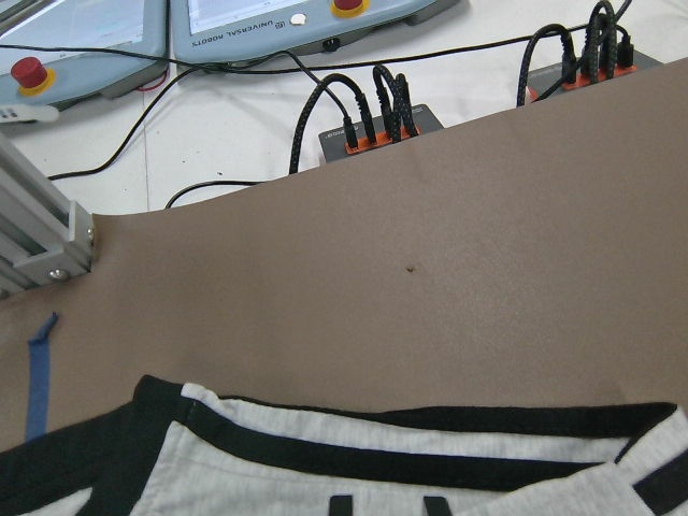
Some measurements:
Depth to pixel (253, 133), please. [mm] roughly 448 millimeters
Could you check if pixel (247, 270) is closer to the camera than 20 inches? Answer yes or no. yes
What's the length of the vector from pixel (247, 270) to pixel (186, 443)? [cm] roughly 8.6 centimeters
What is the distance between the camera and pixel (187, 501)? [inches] roughly 7.7 inches
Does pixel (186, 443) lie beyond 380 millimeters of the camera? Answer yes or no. no
